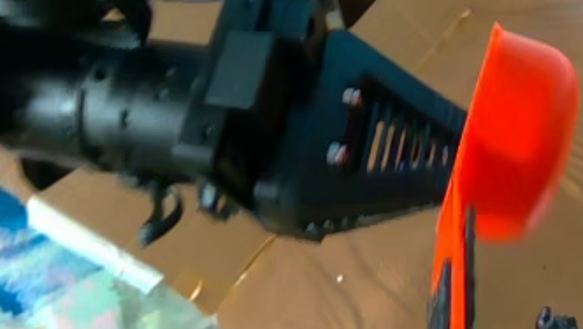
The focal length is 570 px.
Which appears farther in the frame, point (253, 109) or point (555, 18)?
point (555, 18)

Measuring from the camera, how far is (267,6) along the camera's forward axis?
18.2cm

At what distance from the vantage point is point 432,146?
0.635 feet

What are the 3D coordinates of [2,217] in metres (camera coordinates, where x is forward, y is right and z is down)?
(0.912, -0.425, 0.079)

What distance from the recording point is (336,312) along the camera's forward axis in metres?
0.671

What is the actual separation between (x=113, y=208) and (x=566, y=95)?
87.4cm

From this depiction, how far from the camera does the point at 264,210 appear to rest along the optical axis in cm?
18.8

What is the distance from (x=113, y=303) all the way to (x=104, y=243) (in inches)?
4.04

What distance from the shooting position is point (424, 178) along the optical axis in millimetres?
187

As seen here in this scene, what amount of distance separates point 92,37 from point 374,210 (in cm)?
12.3

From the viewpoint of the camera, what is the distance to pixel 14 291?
3.070 feet

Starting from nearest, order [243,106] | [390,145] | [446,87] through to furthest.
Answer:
[243,106] < [390,145] < [446,87]

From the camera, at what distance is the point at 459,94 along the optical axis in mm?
771

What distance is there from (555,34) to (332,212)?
600 mm

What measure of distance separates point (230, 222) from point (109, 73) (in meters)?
0.768

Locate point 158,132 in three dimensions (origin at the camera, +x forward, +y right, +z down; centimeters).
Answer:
(20.1, -4.4, -1.1)

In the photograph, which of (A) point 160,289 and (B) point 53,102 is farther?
(A) point 160,289

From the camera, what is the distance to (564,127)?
14.4cm

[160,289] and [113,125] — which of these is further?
[160,289]

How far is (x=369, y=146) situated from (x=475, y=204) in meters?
0.055

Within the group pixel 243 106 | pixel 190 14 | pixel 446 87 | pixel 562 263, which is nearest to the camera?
pixel 243 106

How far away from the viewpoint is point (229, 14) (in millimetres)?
178

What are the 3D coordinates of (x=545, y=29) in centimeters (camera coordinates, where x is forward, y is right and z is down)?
(69.7, 32.6, -17.5)
